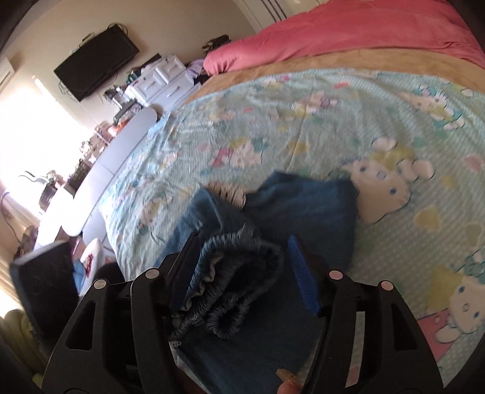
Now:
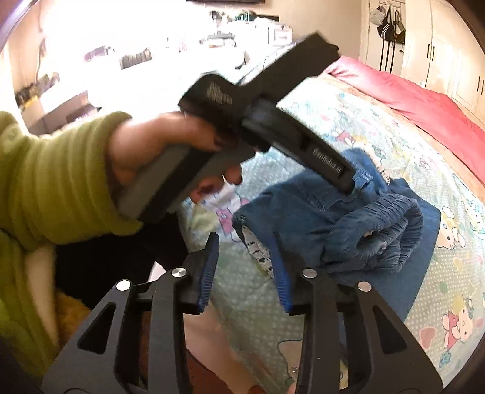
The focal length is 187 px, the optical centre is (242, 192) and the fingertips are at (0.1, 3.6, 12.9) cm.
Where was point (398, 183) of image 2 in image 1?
[260, 191]
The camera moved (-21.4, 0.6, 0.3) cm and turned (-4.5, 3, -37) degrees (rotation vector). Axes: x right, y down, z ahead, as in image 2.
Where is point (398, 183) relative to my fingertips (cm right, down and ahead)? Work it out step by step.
In image 1: (260, 191)
Lens distortion: too large to triangulate
Estimated depth ≈ 20.1 cm
Right of the camera ≈ 22.6 cm
Down from the camera ≈ -1.4 cm
Offset = (right, down, depth) - fingertips = (22.6, -1.4, 20.1) - (0.1, 3.6, 12.9) = (22.5, -5.0, 7.2) cm
Would the fingertips close on that exact spot? no
